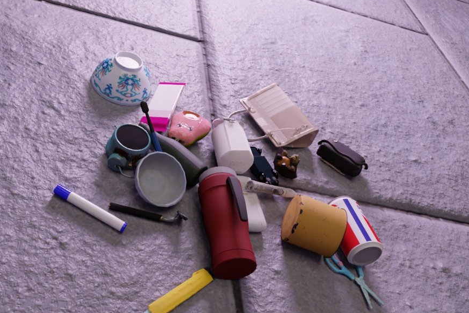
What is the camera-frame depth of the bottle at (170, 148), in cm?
101.4
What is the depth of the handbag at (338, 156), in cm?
118.8
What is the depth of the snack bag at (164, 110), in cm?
112.5
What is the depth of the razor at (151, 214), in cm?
90.6
